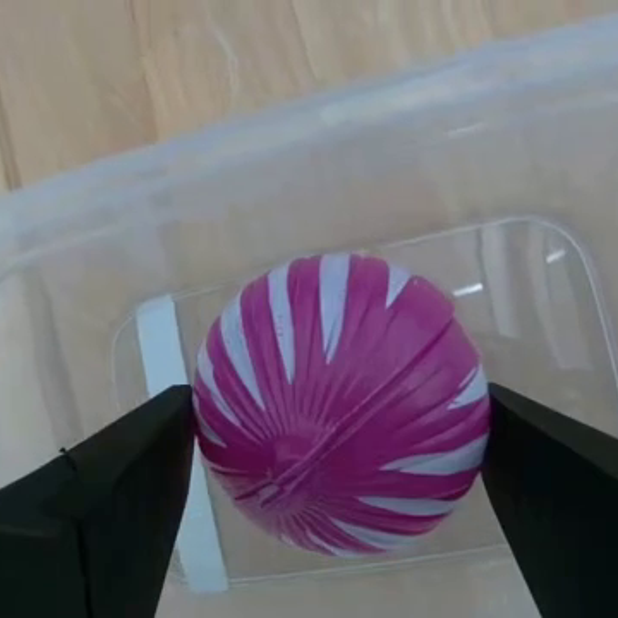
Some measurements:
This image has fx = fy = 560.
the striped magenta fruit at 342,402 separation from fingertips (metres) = 0.02
